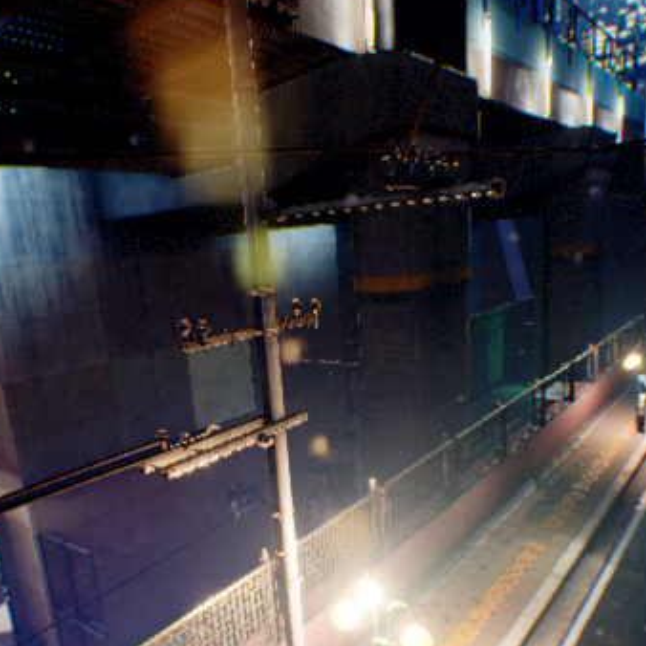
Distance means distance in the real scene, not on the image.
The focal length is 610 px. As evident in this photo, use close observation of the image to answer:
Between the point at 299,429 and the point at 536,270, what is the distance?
35.9m

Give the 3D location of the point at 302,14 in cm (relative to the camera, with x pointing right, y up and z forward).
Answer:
(-36, 512, 1120)

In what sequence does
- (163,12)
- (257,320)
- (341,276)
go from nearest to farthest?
(257,320)
(163,12)
(341,276)

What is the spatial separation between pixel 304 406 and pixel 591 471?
1306 cm

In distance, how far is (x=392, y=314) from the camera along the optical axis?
1341cm

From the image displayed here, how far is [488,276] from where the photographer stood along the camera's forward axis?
196ft

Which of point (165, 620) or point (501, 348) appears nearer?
point (165, 620)

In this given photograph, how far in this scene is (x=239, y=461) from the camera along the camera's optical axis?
22451 mm

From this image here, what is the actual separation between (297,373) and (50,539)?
1193 cm

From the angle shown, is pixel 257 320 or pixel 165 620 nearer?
pixel 257 320

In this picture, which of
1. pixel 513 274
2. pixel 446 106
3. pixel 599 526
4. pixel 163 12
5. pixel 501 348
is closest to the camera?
pixel 163 12

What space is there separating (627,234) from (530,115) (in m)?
45.0

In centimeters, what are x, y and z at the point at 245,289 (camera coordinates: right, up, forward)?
(-287, 108, 2273)

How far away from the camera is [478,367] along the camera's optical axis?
151 ft

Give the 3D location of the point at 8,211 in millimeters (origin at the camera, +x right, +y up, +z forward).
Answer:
(-7979, 2718, 15807)

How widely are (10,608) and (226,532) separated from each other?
25.9ft

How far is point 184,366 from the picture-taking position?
20353 mm

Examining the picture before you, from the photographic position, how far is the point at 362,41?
1268 centimetres

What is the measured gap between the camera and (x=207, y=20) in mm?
10700

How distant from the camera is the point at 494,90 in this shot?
18.0m

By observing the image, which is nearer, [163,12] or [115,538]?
[163,12]

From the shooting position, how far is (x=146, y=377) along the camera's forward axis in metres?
19.1

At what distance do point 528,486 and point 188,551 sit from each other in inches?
478
